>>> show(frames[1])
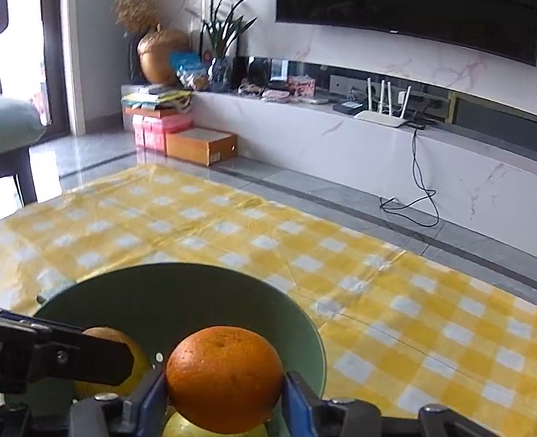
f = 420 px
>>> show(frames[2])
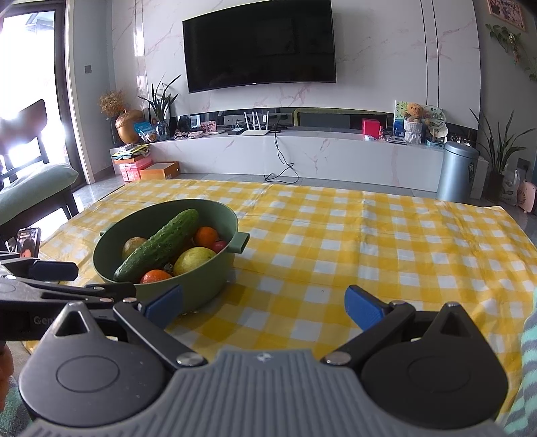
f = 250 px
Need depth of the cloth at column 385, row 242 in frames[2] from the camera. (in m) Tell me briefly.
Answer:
It's 0.380 m away.
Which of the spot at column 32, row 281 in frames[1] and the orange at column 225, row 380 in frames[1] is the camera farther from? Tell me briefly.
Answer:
That's the spot at column 32, row 281 in frames[1].
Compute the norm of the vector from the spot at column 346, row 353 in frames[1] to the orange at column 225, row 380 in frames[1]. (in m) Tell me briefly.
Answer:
~0.248 m
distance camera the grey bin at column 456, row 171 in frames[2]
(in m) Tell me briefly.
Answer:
Estimated at 1.156 m.
